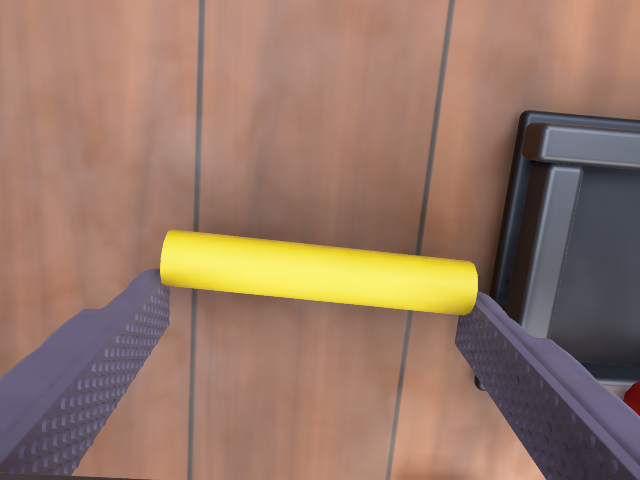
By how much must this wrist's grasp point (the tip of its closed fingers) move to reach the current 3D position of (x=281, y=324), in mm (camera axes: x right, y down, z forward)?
(-16, 11, 25)

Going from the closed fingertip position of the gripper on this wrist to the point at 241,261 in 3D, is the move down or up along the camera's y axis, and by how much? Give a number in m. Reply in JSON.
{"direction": "up", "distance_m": 0.020}

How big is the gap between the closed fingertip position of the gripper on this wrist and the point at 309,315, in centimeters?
2.6

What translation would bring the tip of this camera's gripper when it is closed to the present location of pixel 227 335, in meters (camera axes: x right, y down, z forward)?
(-0.042, 0.016, 0.026)

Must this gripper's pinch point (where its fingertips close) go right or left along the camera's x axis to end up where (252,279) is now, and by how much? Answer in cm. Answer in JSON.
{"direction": "left", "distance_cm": 2.4}

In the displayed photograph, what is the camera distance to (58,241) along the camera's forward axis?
21.9cm

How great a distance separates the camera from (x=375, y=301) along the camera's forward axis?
0.631ft

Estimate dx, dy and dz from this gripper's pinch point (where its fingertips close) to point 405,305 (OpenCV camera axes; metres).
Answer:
(0.035, -0.003, -0.013)

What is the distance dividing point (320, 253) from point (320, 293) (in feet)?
0.050

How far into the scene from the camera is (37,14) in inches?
7.75

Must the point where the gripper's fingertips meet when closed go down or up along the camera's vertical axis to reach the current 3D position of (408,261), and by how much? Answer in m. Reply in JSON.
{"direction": "up", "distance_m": 0.020}

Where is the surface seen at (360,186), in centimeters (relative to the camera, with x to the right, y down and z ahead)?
(1.8, -2.3, 21.8)

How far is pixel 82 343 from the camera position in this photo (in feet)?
0.434

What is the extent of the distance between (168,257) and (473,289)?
0.379ft

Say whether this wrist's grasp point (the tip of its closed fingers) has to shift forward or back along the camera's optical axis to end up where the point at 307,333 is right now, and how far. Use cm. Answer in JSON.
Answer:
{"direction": "forward", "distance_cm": 2.7}

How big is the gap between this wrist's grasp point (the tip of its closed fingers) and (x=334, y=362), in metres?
0.044

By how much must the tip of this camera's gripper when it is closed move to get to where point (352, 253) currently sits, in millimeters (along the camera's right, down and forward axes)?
(14, -23, -14)

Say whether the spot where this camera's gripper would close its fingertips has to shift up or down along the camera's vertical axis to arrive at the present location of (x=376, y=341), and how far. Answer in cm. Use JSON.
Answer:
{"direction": "down", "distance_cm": 2.0}

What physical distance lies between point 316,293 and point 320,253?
15 millimetres

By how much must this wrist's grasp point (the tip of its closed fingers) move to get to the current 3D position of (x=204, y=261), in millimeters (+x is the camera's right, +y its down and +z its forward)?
(-41, -20, -22)
